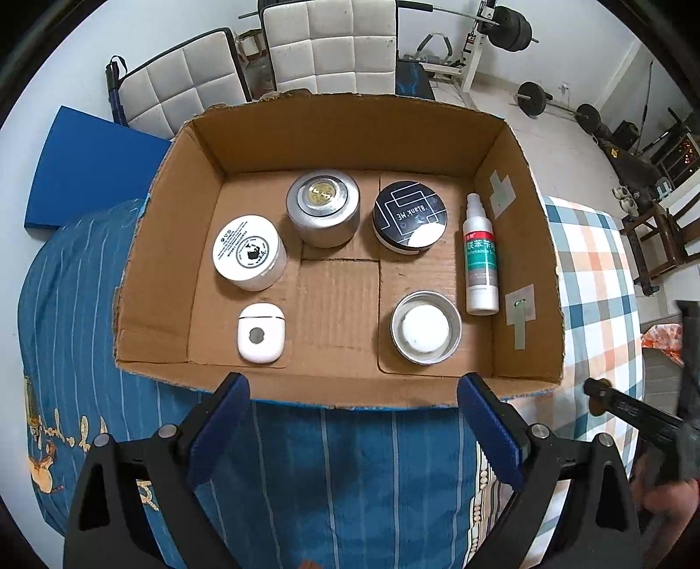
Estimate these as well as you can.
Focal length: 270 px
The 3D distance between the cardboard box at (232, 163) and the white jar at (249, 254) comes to 14.0 cm.
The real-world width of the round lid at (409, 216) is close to 7.0 cm.
